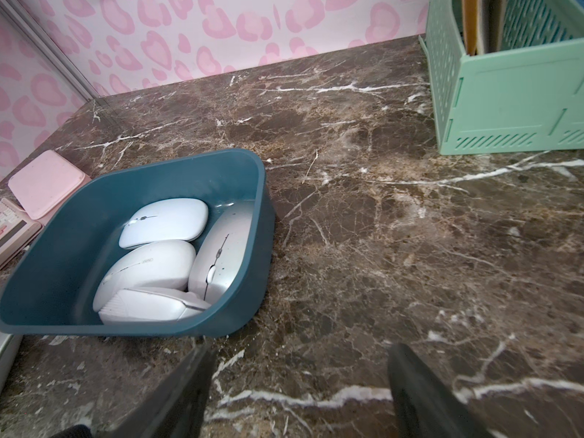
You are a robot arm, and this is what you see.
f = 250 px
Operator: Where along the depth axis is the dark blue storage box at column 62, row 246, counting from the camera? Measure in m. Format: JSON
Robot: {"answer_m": 0.274}
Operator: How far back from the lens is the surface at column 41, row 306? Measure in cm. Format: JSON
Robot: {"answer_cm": 24.2}
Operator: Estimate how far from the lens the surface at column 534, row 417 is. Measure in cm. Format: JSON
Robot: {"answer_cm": 13.6}
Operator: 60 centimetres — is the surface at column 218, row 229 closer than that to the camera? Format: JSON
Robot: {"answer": true}
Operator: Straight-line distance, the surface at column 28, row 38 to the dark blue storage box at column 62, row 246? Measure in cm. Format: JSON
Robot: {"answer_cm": 66.7}
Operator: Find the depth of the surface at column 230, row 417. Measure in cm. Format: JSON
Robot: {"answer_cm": 17.8}
